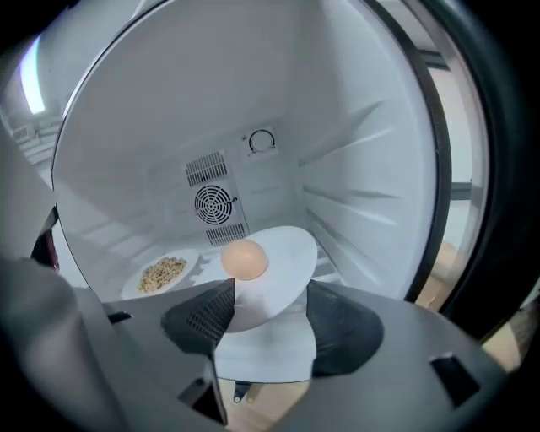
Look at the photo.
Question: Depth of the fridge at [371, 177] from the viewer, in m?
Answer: Maybe 0.054 m.

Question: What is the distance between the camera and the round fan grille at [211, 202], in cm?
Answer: 23.5 cm.

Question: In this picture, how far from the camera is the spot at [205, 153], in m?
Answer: Estimated at 0.216 m.

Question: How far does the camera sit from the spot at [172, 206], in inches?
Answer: I'd say 9.8 in.

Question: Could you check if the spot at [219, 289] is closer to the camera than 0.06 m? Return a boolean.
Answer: False

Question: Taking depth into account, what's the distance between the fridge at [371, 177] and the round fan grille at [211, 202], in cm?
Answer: About 24.6 cm.

